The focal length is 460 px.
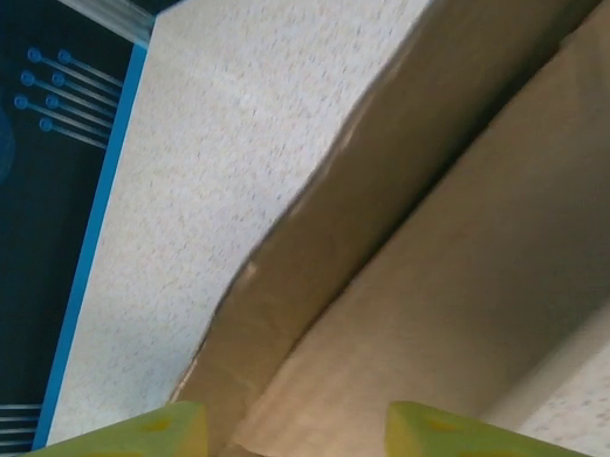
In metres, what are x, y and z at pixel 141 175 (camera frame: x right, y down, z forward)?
(-0.224, -0.072, 0.622)

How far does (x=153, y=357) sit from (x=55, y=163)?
1.274 feet

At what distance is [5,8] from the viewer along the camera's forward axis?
2.123 ft

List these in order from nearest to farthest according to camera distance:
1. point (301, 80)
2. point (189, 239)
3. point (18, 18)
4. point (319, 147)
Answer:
point (319, 147), point (301, 80), point (189, 239), point (18, 18)

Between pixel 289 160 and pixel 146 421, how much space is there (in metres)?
0.361

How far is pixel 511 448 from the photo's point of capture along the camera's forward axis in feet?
0.227

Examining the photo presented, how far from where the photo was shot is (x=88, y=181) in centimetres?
73.5

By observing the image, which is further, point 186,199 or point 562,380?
point 186,199

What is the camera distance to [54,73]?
695 millimetres

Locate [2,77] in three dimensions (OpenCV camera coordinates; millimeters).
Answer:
(-432, -216, 647)

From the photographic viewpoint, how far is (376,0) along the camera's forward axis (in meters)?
0.403

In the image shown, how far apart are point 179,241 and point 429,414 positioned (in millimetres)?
467

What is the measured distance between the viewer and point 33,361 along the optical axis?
68.0cm

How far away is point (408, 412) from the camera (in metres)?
0.081

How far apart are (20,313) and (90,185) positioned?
0.744 feet

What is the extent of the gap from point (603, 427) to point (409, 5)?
1.058ft

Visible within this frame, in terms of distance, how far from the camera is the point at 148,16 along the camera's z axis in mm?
763

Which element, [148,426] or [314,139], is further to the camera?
[314,139]

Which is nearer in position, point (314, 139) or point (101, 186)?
point (314, 139)

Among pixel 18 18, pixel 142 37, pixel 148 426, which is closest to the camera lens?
pixel 148 426

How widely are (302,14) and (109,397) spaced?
1.591 feet

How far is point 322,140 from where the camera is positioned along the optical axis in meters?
0.404

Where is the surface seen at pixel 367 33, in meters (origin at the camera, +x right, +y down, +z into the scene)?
(0.052, -0.166, 0.400)
